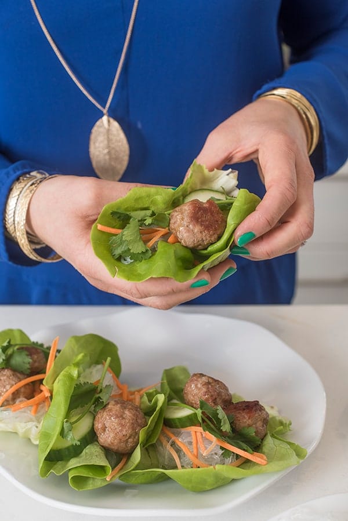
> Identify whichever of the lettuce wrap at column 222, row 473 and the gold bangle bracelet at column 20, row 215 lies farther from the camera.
The gold bangle bracelet
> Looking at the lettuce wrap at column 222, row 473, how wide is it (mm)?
Roughly 82 millimeters
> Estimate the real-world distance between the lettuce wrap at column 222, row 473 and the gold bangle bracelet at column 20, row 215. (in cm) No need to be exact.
Roughly 27 centimeters
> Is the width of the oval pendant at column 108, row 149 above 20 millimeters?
Yes
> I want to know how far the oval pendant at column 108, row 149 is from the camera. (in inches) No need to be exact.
Roughly 35 inches
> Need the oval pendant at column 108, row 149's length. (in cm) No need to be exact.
Roughly 6 centimeters
